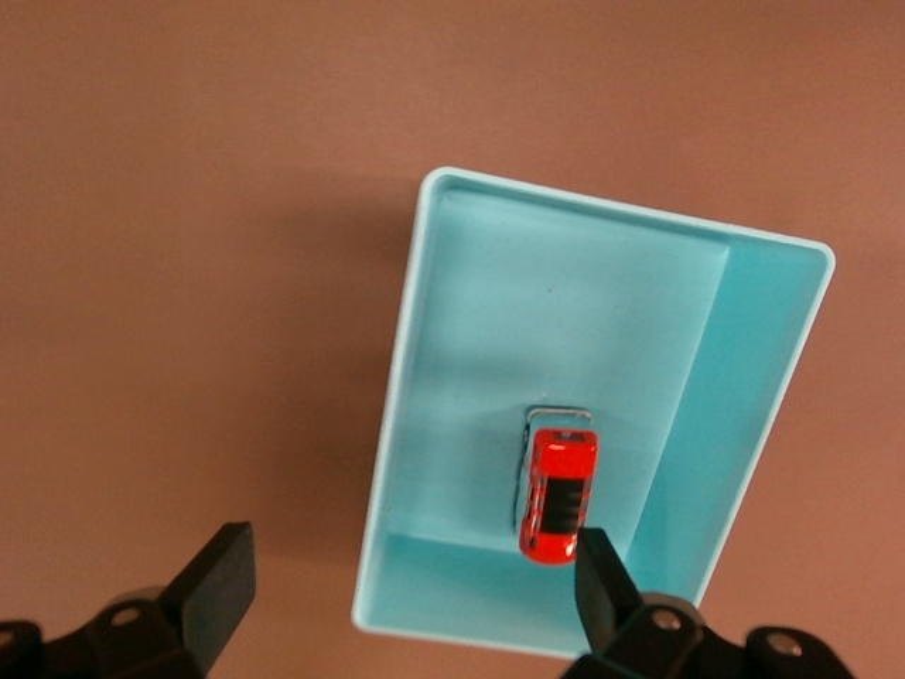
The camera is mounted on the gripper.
How far in front of the tool tip does the box at (743, 402) sit along the tool axis, ignoring sideways offset (meters)?
Answer: ~0.20m
I need the approach-axis distance from the fingertips to the bus at (559, 495). (Unit: meters)
Answer: ~0.23m
Please say whether the box at (743, 402) lies to the right of the robot's hand. Yes or no?
Answer: yes
Looking at the gripper, is the bus at (559, 495) off to its left or its right?
Answer: right
